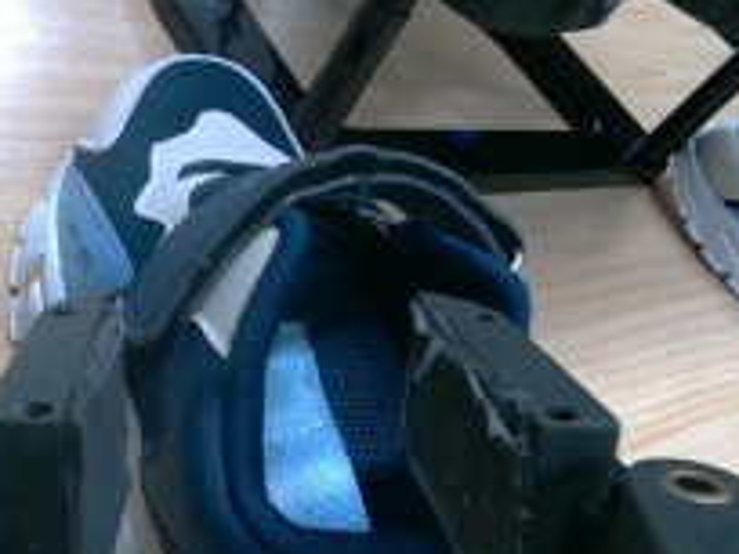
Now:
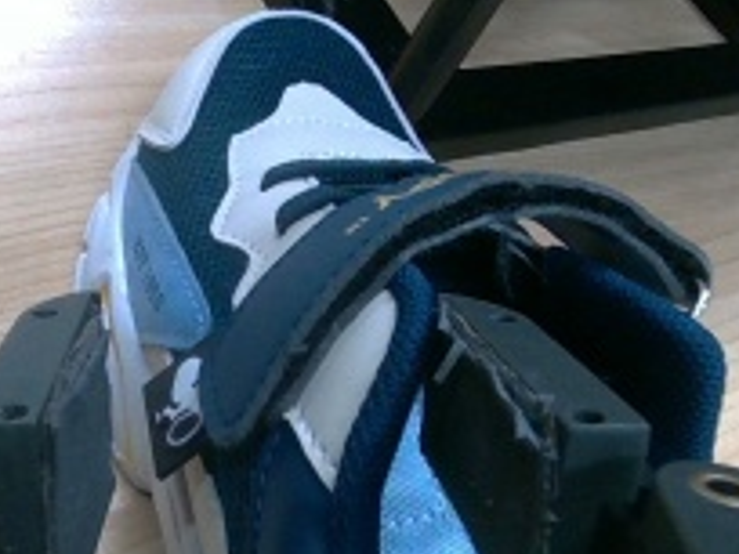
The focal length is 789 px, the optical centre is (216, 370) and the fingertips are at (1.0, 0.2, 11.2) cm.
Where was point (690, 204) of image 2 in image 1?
[544, 255]
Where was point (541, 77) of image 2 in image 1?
[418, 142]
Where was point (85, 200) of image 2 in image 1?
[21, 205]
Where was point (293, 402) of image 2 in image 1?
[199, 307]
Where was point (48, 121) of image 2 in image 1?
out of view
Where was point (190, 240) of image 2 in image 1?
[116, 217]
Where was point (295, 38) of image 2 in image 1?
[208, 76]
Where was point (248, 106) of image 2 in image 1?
[168, 123]
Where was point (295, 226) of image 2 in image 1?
[204, 202]
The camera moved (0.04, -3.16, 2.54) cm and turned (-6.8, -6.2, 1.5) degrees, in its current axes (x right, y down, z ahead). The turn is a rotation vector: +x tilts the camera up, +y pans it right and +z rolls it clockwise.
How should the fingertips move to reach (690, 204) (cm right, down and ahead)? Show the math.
In image 1: (544, 255)
Lens distortion: small
With the camera's turn undone = (544, 255) rotated by (6.8, 6.2, -1.5) degrees = (655, 138)
Disparity in y = 138 − 204 = -66 px
Pixels from centre = 138 − 370 = -232 px
Depth = (focal length × move down − pixels from centre × move ahead) ÷ disparity = (789 × (-3.16) − (-232) × 2.54) ÷ (-66) = (-2493.24 − (-589.28)) ÷ (-66) = -1903.96 ÷ (-66) = 28.8 cm
Right of the camera = (x − centre x) × depth ÷ focal length = (690 − 216) × 28.8 ÷ 789 = 17.3 cm
Down from the camera = (y − centre y) × depth ÷ focal length = (204 − 370) × 28.8 ÷ 789 = -6.1 cm
Offset = (right, down, depth) − fingertips = (17.3, -6.1, 28.8) − (1.0, 0.2, 11.2) = (16.3, -6.3, 17.6) cm
Between the fingers? no
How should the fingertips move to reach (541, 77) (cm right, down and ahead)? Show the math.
In image 1: (418, 142)
Lens distortion: small
With the camera's turn undone = (418, 142) rotated by (6.8, 6.2, -1.5) degrees = (515, 19)
Disparity in y = 19 − 77 = -58 px
Pixels from centre = 19 − 370 = -351 px
Depth = (focal length × move down − pixels from centre × move ahead) ÷ disparity = (789 × (-3.16) − (-351) × 2.54) ÷ (-58) = (-2493.24 − (-891.54)) ÷ (-58) = -1601.7 ÷ (-58) = 27.6 cm
Right of the camera = (x − centre x) × depth ÷ focal length = (541 − 216) × 27.6 ÷ 789 = 11.4 cm
Down from the camera = (y − centre y) × depth ÷ focal length = (77 − 370) × 27.6 ÷ 789 = -10.2 cm
Offset = (right, down, depth) − fingertips = (11.4, -10.2, 27.6) − (1.0, 0.2, 11.2) = (10.4, -10.4, 16.4) cm
Between the fingers? no
